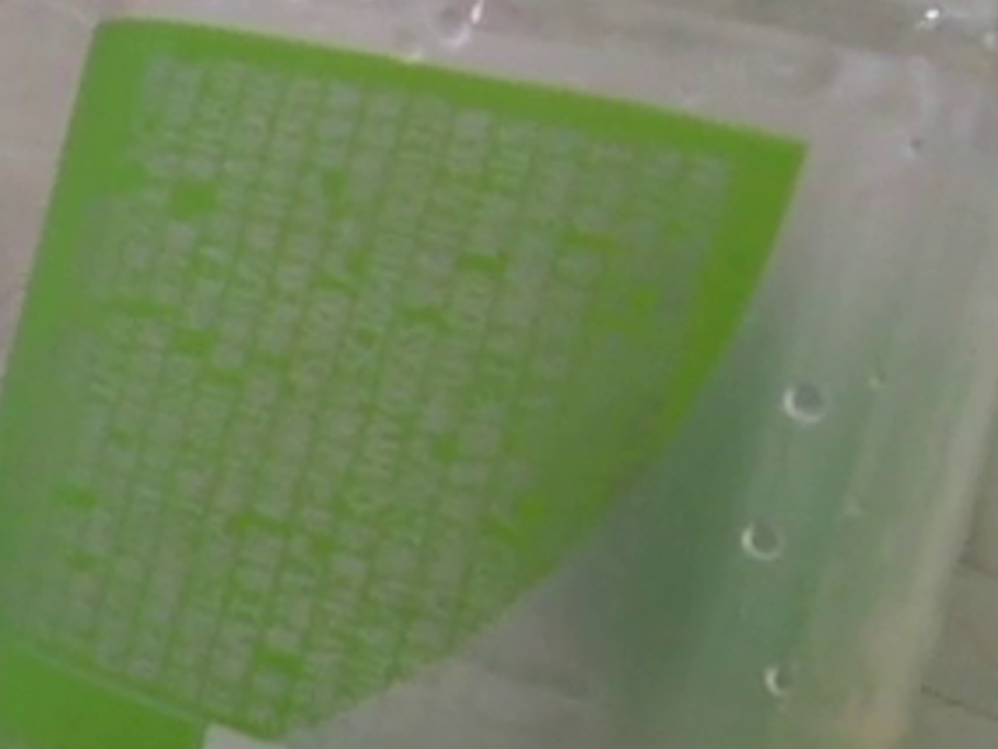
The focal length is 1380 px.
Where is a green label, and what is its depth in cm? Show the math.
Location: (365, 323)
Edge pixels: (291, 730), (451, 70)
Span in the image = √((451 - 291)² + (730 - 70)²) = 679 px
Real span ≈ 3.2 cm
Distance = focal length · real span / span in the image = 1380 · 3.2 / 679 = 6.5 cm
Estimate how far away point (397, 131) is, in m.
0.065
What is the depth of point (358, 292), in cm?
6.5
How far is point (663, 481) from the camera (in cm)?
6.3
